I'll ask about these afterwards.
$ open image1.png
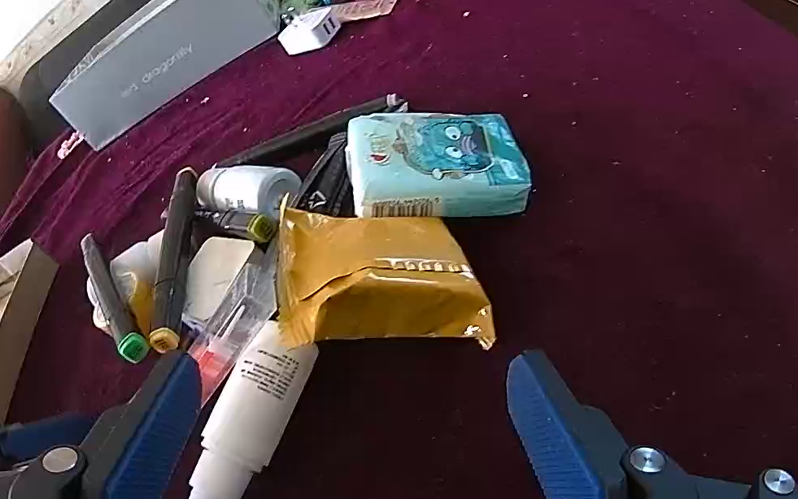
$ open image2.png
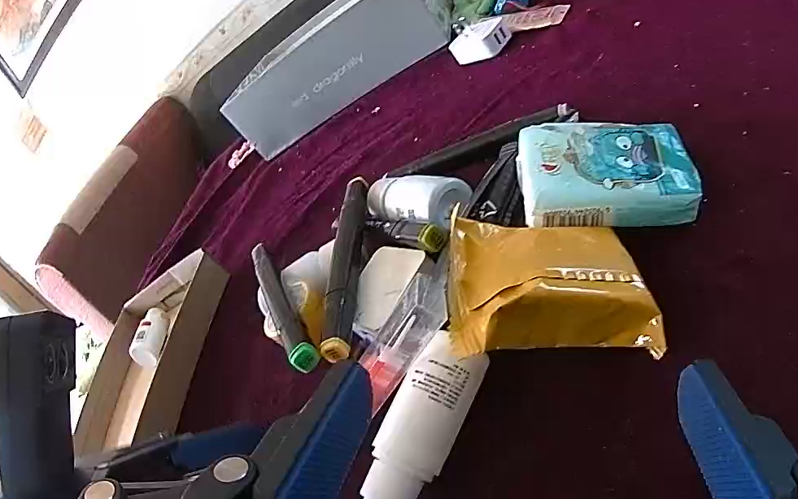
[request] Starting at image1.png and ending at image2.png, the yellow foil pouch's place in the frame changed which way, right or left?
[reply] Right
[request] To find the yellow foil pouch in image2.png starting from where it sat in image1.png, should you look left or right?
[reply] Right
